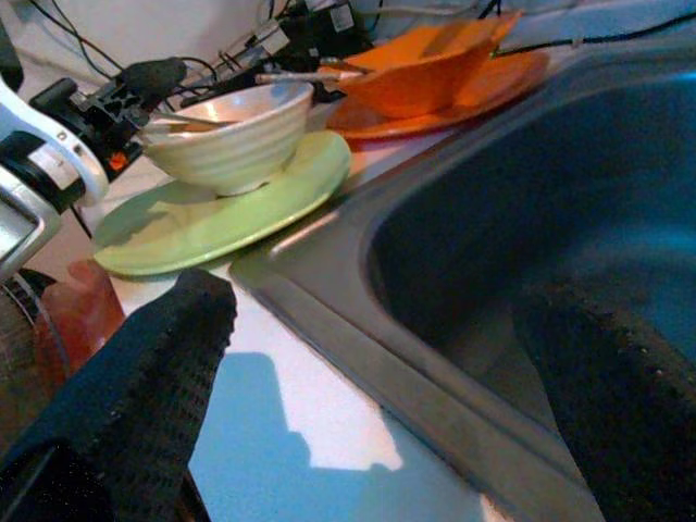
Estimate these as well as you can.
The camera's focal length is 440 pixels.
Order the green plate at (218,218) and the spot at pixel (286,45) by distance to the camera: which is closest? Answer in a sentence.

Out of the green plate at (218,218) and the spot at pixel (286,45), closest to the camera is the green plate at (218,218).

Order the spot at pixel (52,333) and the spot at pixel (688,258) by distance to the camera: which is closest? Answer in a sentence.

Out of the spot at pixel (52,333) and the spot at pixel (688,258), closest to the camera is the spot at pixel (688,258).

Order the spot at pixel (582,370) and the spot at pixel (561,42) by distance to the camera: which is closest? Answer in a sentence.

Out of the spot at pixel (582,370) and the spot at pixel (561,42), closest to the camera is the spot at pixel (582,370).

Order the spot at pixel (294,284) and the spot at pixel (335,126) by distance to the camera: which is closest? Answer in a sentence.

Out of the spot at pixel (294,284) and the spot at pixel (335,126), closest to the camera is the spot at pixel (294,284).

